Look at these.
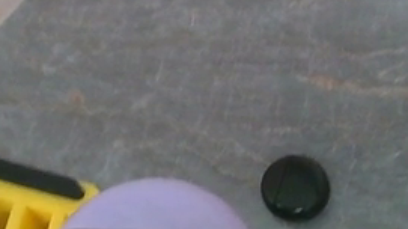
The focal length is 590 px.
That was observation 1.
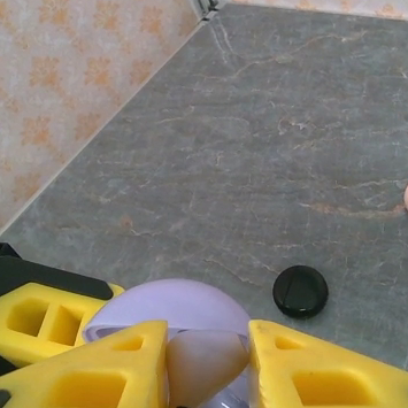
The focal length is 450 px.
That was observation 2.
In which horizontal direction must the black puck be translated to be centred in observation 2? left
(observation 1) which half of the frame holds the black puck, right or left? right
